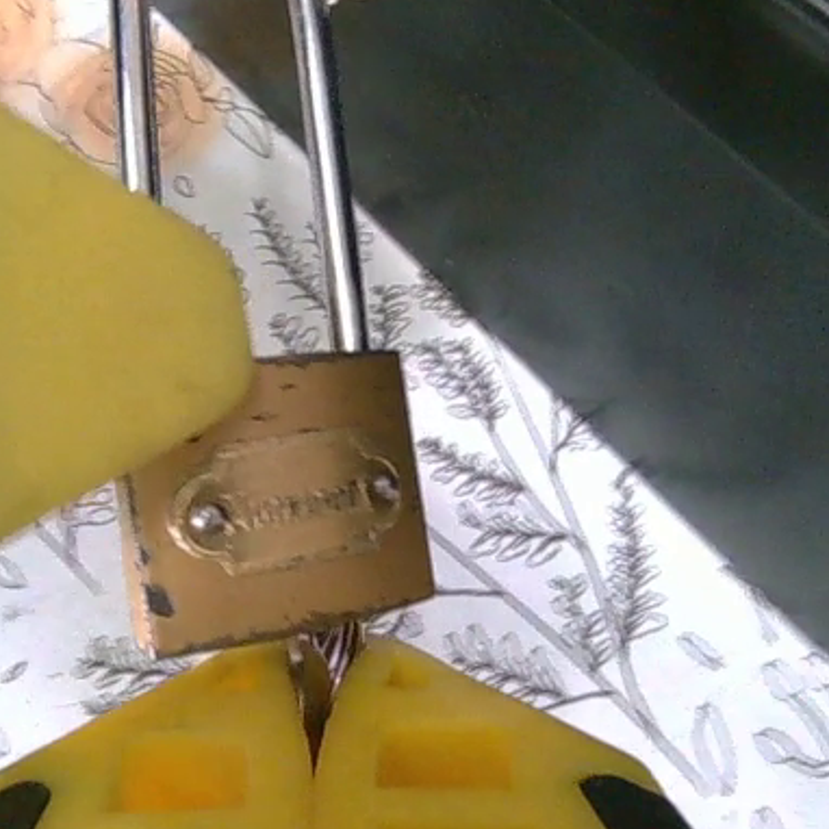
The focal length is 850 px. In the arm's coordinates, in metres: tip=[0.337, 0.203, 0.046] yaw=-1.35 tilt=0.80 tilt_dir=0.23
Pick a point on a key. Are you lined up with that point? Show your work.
Key: at (320, 665)
Spot straight below the gripper: (313, 684)
Offset right in the picture: about 0.000 m
Offset up in the picture: about 0.002 m
Picture right, in the arm's axes = (cos(yaw), sin(yaw)) = (cos(-1.35), sin(-1.35)) = (0.219, -0.976)
Picture up, in the arm's axes = (-sin(yaw), cos(yaw)) = (0.976, 0.219)
Move = offset right * picture right + offset up * picture up = 0.000 * (0.219, -0.976) + 0.002 * (0.976, 0.219) = (0.002, 0.000) m
Goal = tip + move = (0.337, 0.203) + (0.002, 0.000) = (0.339, 0.203) m
Length of the move = sqrt(0.002^2 + 0.000^2) = 0.002 m
Lined up (within 0.02 m)? 0.002 < 0.02, so yes
